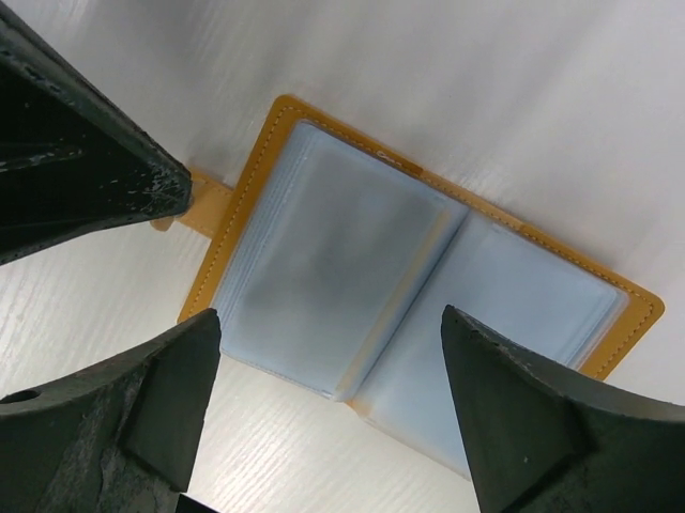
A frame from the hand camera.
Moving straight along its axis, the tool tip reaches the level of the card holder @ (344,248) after 2.3 centimetres.
